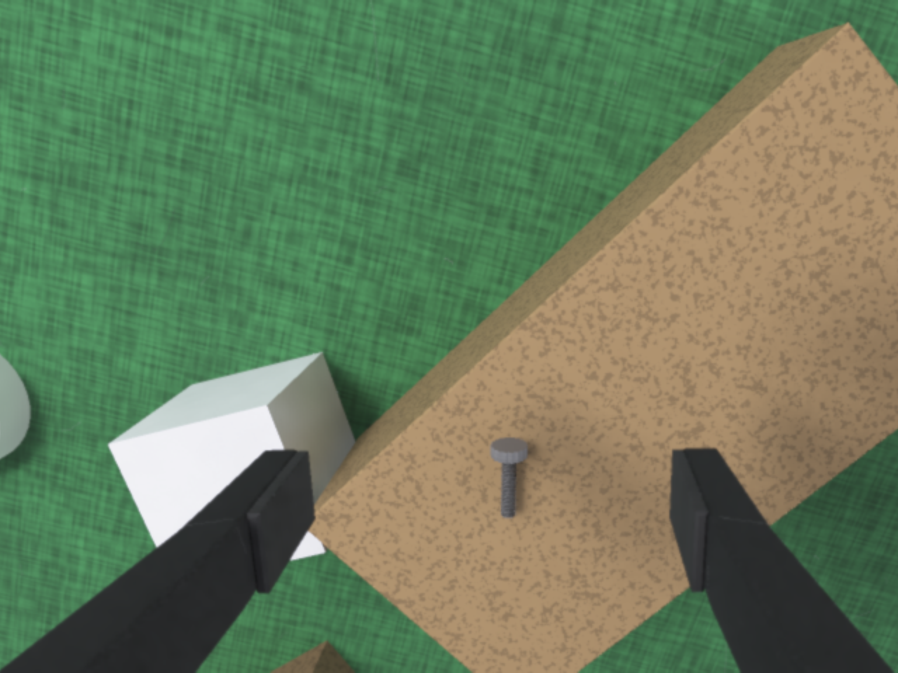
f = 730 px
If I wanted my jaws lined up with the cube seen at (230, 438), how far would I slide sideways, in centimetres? left: 10.4 cm
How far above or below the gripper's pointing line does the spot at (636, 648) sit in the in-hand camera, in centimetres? down: 18.0 cm
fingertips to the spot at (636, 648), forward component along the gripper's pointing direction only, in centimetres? approx. 18.3 cm
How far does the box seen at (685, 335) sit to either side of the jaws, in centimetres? right: 5.2 cm
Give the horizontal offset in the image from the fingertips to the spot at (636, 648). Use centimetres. right: 5.1 cm
